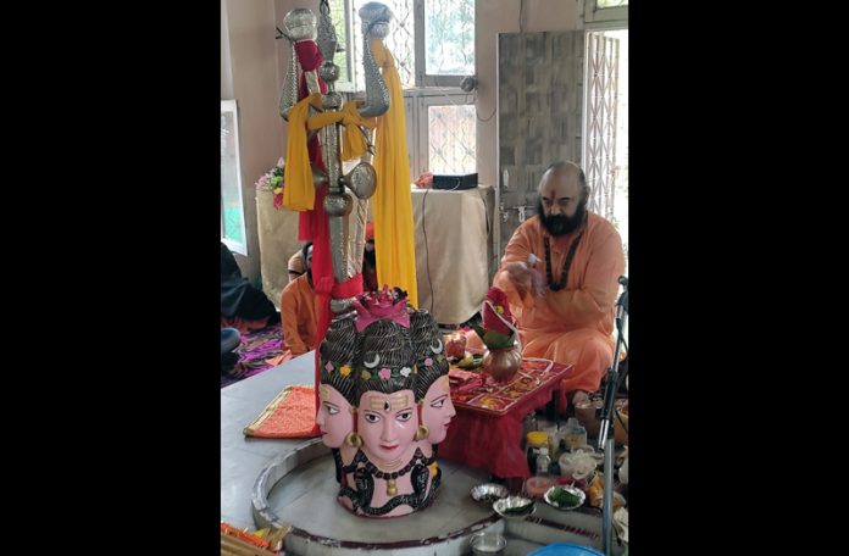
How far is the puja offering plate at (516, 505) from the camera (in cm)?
353.3
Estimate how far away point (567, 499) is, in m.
3.54
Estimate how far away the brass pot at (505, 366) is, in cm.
418.4
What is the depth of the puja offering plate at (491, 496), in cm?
374.0
